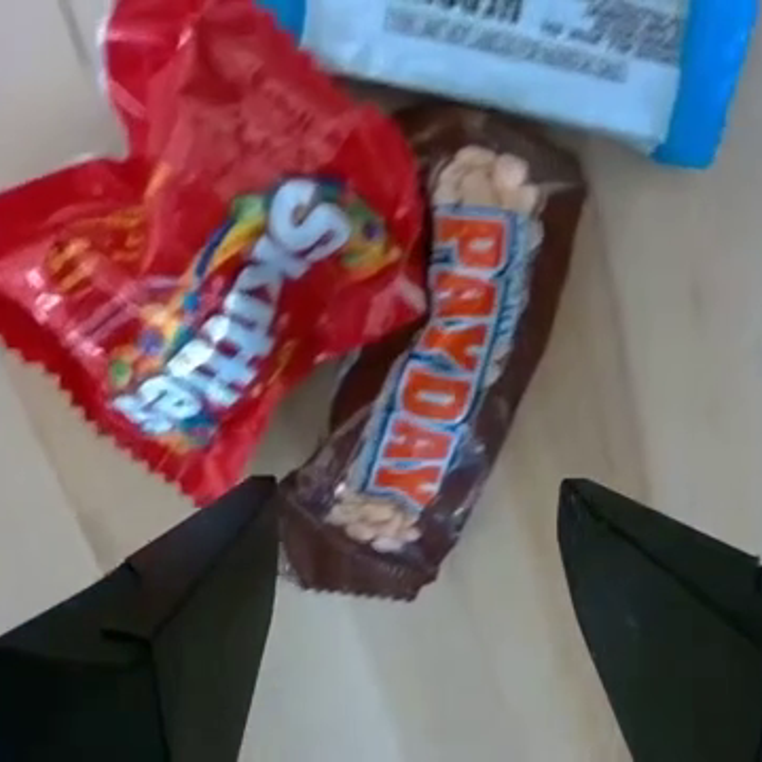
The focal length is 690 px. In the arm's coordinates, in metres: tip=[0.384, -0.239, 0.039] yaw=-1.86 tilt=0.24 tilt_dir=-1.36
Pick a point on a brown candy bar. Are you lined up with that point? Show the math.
Brown candy bar: pixel (379, 496)
Where the gripper would land: (393, 469)
Gap right in the picture ≈ -0.002 m
Gap up in the picture ≈ -0.006 m
Picture right, in the arm's axes = (cos(yaw), sin(yaw)) = (cos(-1.86), sin(-1.86)) = (-0.285, -0.958)
Picture up, in the arm's axes = (-sin(yaw), cos(yaw)) = (0.958, -0.285)
Move = gap right × picture right + gap up × picture up = -0.002 × (-0.285, -0.958) + (-0.006) × (0.958, -0.285) = (-0.005, 0.004) m
Target = tip + move = (0.384, -0.239) + (-0.005, 0.004) = (0.379, -0.235) m
Distance to move = √((-0.005)² + 0.004²) = 0.006 m
Lined up (within 0.02 m)? 0.006 < 0.02, so yes
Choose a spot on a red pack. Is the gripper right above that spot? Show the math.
Red pack: pixel (176, 271)
Where the gripper would land: (393, 469)
Gap right in the picture ≈ -0.036 m
Gap up in the picture ≈ 0.037 m
Picture right, in the arm's axes = (cos(yaw), sin(yaw)) = (cos(-1.86), sin(-1.86)) = (-0.285, -0.958)
Picture up, in the arm's axes = (-sin(yaw), cos(yaw)) = (0.958, -0.285)
Move = gap right × picture right + gap up × picture up = -0.036 × (-0.285, -0.958) + 0.037 × (0.958, -0.285) = (0.046, 0.024) m
Target = tip + move = (0.384, -0.239) + (0.046, 0.024) = (0.430, -0.215) m
Distance to move = √(0.046² + 0.024²) = 0.052 m
Lined up (within 0.02 m)? 0.052 ≥ 0.02, so no
